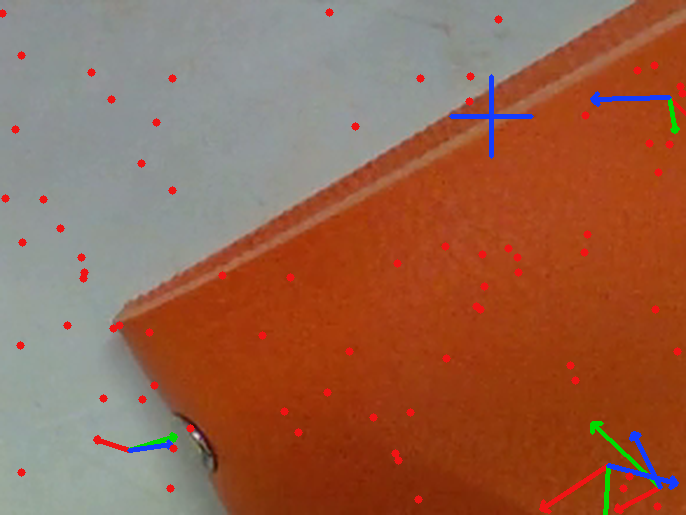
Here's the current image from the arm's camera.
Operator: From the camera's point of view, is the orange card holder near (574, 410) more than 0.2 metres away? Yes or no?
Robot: No
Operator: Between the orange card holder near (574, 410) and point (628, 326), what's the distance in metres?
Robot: Best guess: 0.009 metres.
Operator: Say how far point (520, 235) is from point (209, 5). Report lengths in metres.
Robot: The distance is about 0.037 metres.
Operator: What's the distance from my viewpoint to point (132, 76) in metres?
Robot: About 0.089 metres from the camera.
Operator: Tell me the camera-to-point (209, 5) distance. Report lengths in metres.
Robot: 0.091 metres from the camera.
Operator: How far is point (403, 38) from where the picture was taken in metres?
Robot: Approximately 0.096 metres.
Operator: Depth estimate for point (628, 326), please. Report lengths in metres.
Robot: The depth is 0.088 metres.
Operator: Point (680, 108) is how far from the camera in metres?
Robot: Estimated at 0.088 metres.
